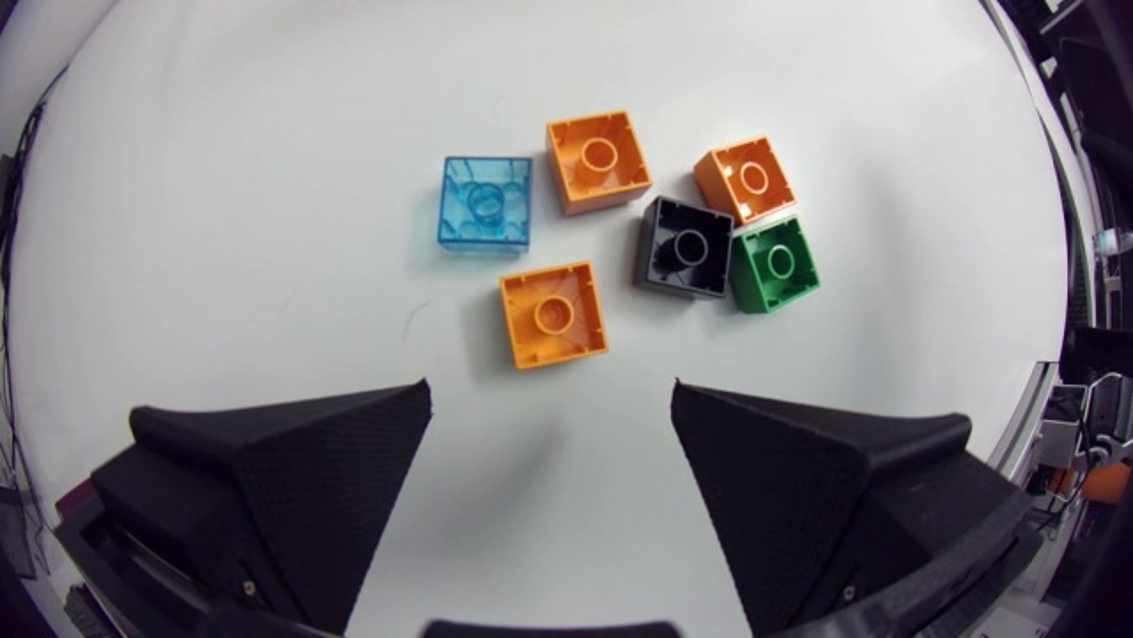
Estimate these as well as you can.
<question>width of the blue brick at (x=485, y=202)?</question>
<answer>3.2 cm.</answer>
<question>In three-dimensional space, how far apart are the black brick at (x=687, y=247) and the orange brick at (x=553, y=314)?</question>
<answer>5.7 cm.</answer>
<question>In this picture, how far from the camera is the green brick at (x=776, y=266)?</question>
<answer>14.7 cm.</answer>
